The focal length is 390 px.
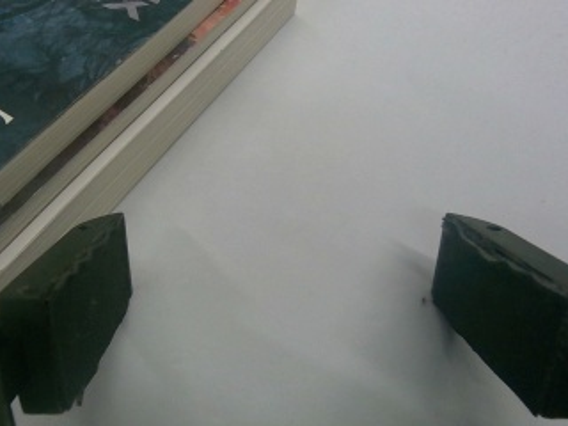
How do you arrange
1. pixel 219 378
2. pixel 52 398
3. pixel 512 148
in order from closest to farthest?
pixel 52 398, pixel 219 378, pixel 512 148

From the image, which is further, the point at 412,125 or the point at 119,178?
the point at 412,125

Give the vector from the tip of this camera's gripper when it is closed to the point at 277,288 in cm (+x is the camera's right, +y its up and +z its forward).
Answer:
(0.0, -1.3, -1.0)

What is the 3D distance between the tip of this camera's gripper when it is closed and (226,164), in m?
0.028

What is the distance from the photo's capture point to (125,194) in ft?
0.362

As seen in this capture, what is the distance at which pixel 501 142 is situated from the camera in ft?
0.428

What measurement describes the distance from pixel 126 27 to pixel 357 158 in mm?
76

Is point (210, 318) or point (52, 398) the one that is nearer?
point (52, 398)

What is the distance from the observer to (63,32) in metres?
0.096

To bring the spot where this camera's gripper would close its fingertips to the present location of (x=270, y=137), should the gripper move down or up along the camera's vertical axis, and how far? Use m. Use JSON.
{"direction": "up", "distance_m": 0.031}

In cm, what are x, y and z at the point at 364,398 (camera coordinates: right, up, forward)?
(1.9, -4.3, 9.2)

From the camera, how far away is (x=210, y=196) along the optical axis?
0.374 ft

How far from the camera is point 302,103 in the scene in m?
0.134

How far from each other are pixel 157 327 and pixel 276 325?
30mm

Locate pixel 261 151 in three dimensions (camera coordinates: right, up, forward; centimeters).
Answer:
(-0.7, 2.0, 12.3)

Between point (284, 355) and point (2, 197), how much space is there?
0.074 metres

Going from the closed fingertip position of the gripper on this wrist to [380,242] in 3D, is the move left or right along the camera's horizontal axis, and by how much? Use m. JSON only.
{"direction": "right", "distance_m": 0.029}

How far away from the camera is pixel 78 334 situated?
63 millimetres

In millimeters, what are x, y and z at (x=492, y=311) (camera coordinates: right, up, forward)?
(38, -18, 75)

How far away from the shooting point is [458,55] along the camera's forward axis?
0.149 meters

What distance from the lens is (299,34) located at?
15.1 cm

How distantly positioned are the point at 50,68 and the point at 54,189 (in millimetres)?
30

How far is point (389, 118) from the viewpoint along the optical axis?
133 millimetres

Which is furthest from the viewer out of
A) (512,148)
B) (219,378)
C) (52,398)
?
(512,148)

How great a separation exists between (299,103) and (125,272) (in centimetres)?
8.2

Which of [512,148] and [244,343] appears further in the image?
[512,148]

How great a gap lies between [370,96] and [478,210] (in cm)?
5.1
